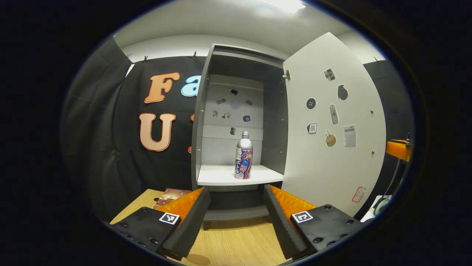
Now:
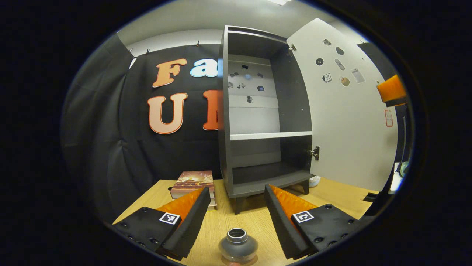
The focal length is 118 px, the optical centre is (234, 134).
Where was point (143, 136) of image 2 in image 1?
[135, 148]
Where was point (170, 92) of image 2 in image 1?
[160, 111]
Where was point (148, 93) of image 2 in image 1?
[140, 107]
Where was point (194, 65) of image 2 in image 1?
[186, 82]
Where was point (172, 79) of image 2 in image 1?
[162, 97]
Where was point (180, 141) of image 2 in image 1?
[167, 159]
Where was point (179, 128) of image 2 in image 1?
[166, 148]
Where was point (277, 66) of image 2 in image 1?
[269, 93]
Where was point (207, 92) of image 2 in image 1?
[194, 115]
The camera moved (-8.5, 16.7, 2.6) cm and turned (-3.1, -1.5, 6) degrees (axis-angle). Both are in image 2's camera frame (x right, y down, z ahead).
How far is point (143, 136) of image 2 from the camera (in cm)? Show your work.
In image 1: (135, 148)
Lens distortion: too large to triangulate
Depth by eye ~ 70.5 cm
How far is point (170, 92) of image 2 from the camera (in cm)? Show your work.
In image 1: (160, 111)
Lens distortion: too large to triangulate
Depth by eye ~ 74.4 cm
